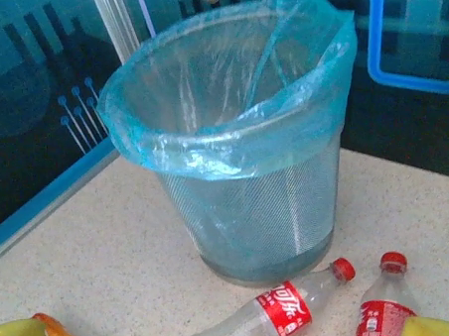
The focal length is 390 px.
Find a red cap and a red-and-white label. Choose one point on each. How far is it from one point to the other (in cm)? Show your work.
Red cap: pixel (344, 270), depth ≈ 48.4 cm
Red-and-white label: pixel (281, 303), depth ≈ 45.0 cm
Offset across the image ≈ 9.0 cm
Depth offset = 48.4 − 45.0 = 3.4 cm
Distance = √(offset across the image² + depth offset²) = √(9.0² + 3.4²) = 9.6 cm
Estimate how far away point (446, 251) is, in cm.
51.3
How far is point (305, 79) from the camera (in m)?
0.333
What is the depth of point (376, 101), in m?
0.593
